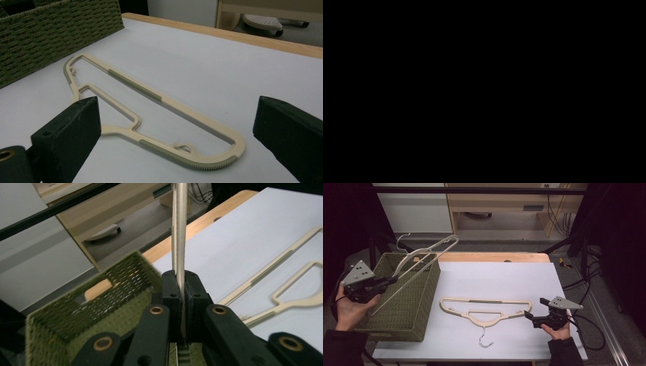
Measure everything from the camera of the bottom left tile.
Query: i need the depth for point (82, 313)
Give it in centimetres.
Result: 37.9
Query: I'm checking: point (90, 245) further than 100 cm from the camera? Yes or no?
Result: yes
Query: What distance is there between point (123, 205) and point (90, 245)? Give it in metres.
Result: 0.723
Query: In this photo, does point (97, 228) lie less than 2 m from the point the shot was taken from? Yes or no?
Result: yes
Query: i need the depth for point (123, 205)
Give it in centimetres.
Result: 143.5
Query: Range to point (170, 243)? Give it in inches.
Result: 23.5
